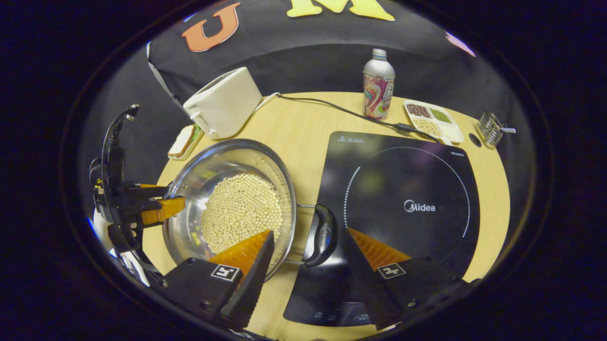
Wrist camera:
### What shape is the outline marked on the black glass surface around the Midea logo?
A circle

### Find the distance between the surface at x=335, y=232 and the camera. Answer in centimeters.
16.5

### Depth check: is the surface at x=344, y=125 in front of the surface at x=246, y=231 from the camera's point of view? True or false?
false

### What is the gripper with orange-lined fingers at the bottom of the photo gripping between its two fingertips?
It doesn't appear to be gripping anything, as its fingers are open around a black handle.

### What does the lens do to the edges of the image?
Dark, rounded fisheye border

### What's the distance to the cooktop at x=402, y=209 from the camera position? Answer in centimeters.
15.9

